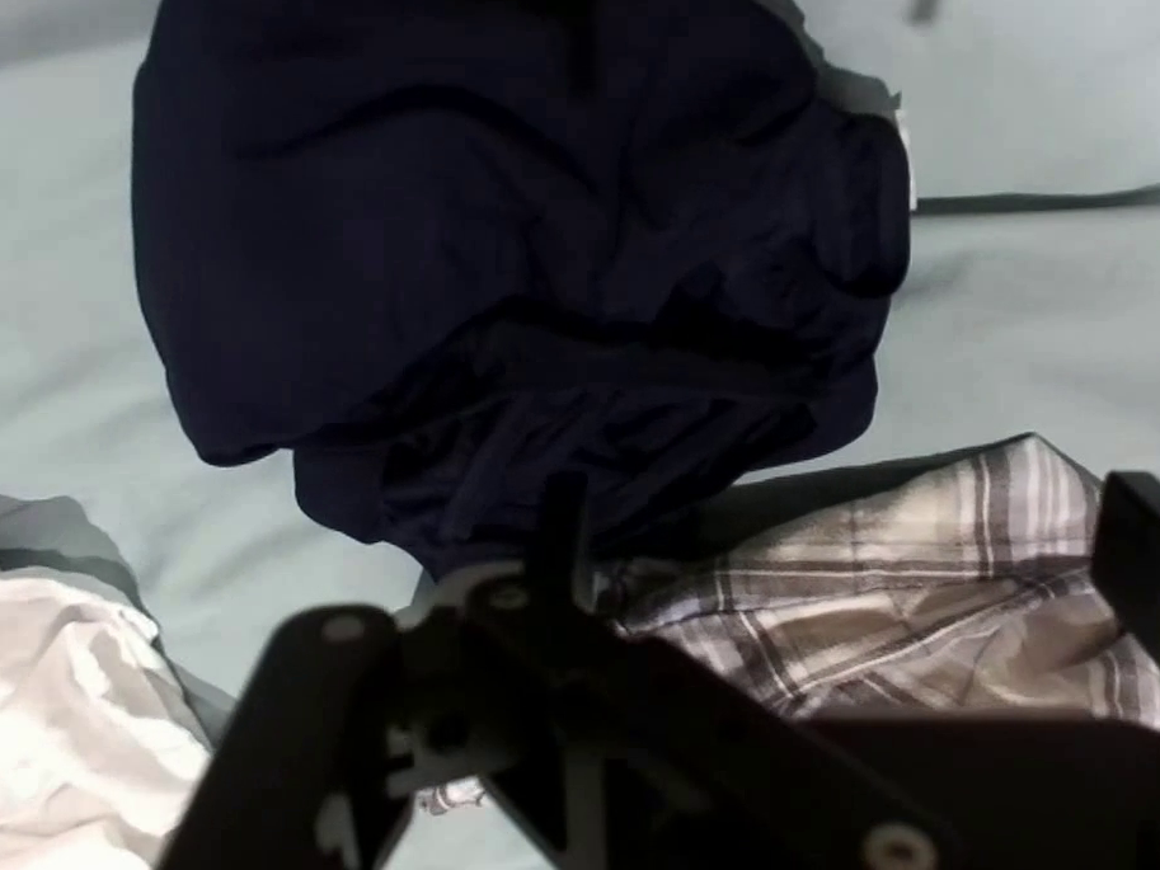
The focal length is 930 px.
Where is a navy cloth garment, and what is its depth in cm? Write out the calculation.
Position in the image: (507, 274)
Opposite edges: (136, 265), (906, 265)
Size in the image = 906 - 136 = 770 px
Physical size ≈ 25.4 cm
Distance from the camera = focal length * physical size / size in the image = 930 * 25.4 / 770 = 30.7 cm
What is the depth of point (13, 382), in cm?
36.0
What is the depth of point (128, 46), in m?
0.30
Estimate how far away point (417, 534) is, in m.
0.35
